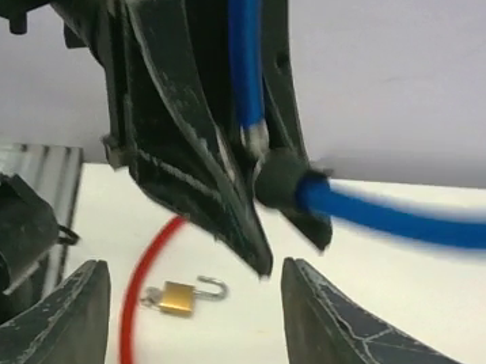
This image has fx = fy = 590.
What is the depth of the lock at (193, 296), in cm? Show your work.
Real span ≈ 8.8 cm
Endpoints: (145, 304), (226, 291)
Apparent span = √((226 - 145)² + (304 - 291)²) = 82 px
Depth = focal length × real span / apparent span = 590 × 8.8 / 82 = 63.3 cm
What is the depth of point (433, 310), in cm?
64.3
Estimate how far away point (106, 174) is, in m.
0.774
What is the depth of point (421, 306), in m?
0.646
